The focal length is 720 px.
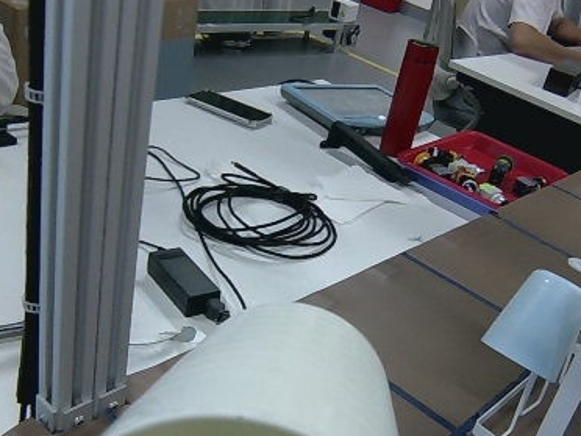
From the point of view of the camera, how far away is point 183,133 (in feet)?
4.45

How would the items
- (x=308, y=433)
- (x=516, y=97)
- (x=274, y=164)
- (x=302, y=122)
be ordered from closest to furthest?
(x=308, y=433), (x=274, y=164), (x=302, y=122), (x=516, y=97)

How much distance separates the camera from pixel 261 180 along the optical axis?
1209mm

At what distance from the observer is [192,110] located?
146.6 cm

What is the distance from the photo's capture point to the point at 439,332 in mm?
808

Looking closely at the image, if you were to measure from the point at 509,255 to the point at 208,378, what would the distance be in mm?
932

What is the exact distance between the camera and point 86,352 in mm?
550

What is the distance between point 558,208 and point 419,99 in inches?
14.21

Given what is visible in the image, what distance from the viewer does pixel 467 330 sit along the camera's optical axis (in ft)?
2.70

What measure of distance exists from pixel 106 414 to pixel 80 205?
0.640ft

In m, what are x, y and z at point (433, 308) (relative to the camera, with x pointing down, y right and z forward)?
(0.108, 0.170, 0.850)

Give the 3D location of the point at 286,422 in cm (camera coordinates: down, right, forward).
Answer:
(3.6, -0.1, 12.5)

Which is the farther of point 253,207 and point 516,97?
point 516,97

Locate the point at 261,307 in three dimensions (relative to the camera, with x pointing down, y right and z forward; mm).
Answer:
(24, -8, 198)

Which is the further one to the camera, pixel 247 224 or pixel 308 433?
pixel 247 224

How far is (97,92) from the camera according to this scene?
46.1 cm

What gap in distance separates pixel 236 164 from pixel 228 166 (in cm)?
1.4

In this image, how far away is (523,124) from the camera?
2261 mm

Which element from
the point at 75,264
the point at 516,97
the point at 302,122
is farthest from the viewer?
the point at 516,97

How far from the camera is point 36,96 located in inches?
18.68

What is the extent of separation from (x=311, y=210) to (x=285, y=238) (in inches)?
4.36

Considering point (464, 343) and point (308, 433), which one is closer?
point (308, 433)

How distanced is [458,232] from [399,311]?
26.3 cm
